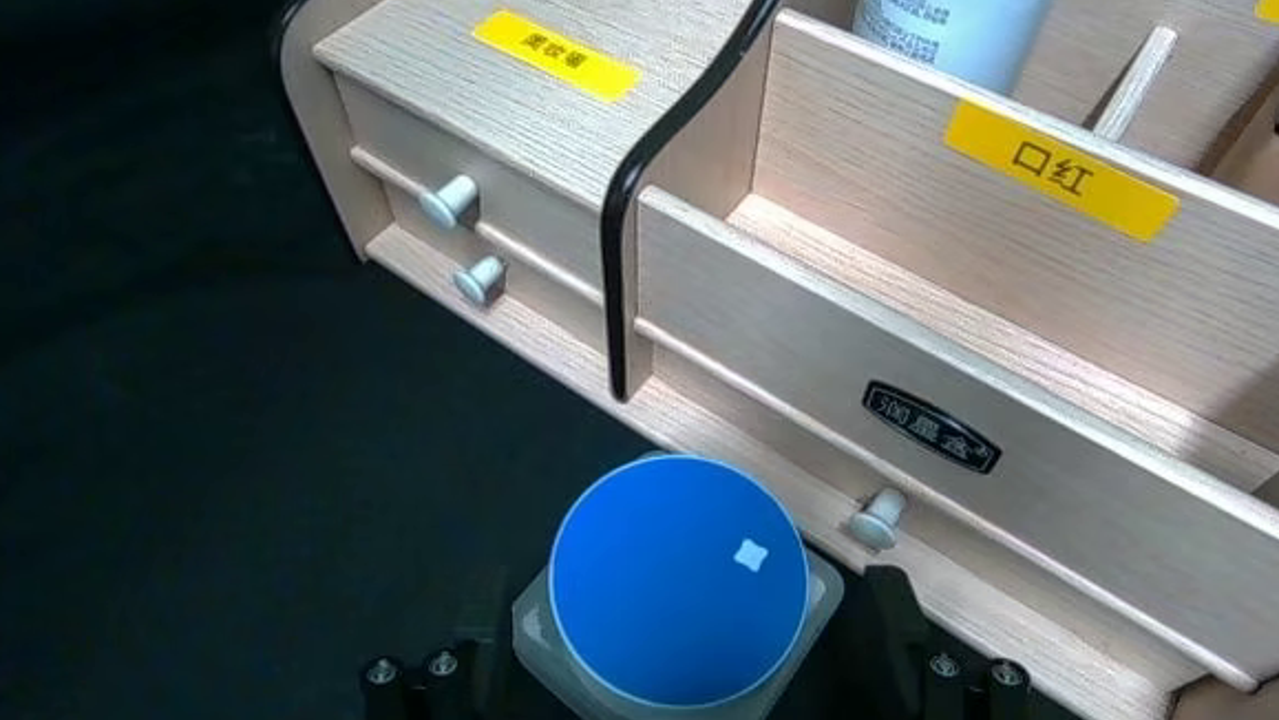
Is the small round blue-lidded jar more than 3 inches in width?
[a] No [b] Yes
a
